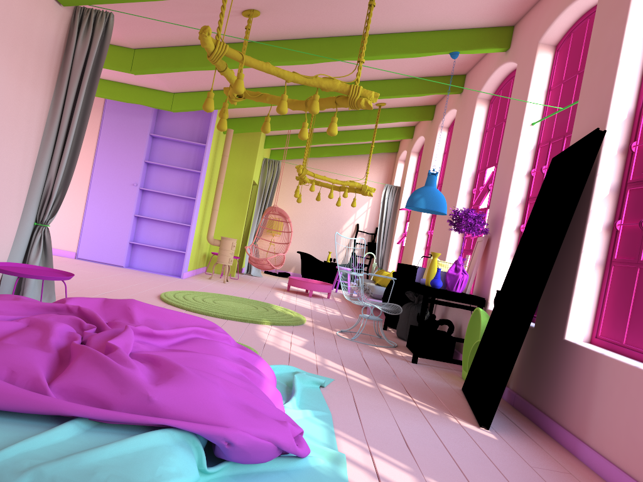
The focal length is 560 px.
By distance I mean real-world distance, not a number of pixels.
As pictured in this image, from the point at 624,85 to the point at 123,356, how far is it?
3939mm

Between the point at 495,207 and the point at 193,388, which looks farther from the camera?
the point at 495,207

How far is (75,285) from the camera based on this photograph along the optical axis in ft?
22.1

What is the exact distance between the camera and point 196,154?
32.0 feet

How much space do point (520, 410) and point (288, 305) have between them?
4708 millimetres

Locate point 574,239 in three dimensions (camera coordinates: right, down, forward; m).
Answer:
(1.95, -0.06, 4.28)

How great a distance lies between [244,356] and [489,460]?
5.18ft

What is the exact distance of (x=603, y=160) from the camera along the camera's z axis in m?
4.14

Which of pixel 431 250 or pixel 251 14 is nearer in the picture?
pixel 251 14

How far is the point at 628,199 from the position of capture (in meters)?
4.04

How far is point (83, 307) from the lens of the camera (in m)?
3.09

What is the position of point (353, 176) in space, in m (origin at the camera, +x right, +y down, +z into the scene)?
(0.86, -1.93, 15.08)

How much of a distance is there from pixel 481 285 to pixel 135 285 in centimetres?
458

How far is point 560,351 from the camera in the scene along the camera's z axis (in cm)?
417

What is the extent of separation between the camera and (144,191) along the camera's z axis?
975cm

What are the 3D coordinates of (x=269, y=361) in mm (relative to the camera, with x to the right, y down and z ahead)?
(-437, 966, 4698)

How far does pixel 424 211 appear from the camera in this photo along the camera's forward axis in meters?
7.16

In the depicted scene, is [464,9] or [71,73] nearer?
[71,73]

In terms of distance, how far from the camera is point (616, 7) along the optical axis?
14.2ft

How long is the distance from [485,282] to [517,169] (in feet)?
4.15

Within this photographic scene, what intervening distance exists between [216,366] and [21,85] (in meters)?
3.13

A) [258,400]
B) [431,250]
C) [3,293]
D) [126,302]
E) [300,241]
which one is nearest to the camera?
[258,400]

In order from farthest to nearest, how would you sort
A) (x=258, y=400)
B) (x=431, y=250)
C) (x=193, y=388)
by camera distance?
(x=431, y=250)
(x=258, y=400)
(x=193, y=388)
